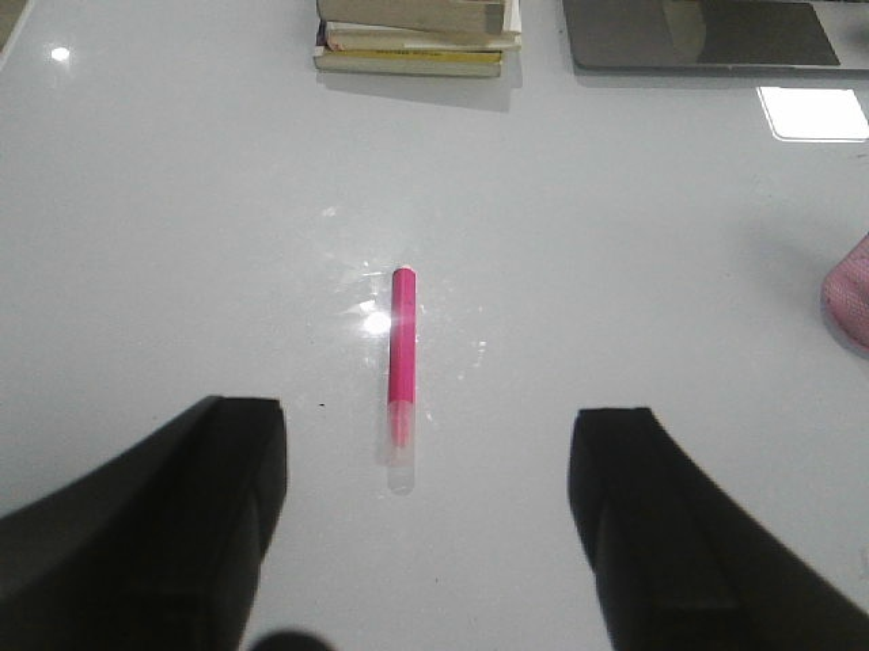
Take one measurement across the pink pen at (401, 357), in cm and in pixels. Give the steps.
Real span ≈ 14.2 cm
Opposite edges: (401, 267), (401, 492)
Apparent span = 492 - 267 = 225 px
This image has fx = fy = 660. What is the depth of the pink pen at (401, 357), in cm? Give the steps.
Distance = focal length * real span / apparent span = 660 * 14.2 / 225 = 41.7 cm
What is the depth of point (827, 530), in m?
0.363
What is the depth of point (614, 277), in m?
0.448
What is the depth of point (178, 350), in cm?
41.2
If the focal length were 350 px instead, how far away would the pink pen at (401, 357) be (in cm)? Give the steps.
Distance = focal length * real span / apparent span = 350 * 14.2 / 225 = 22.1 cm
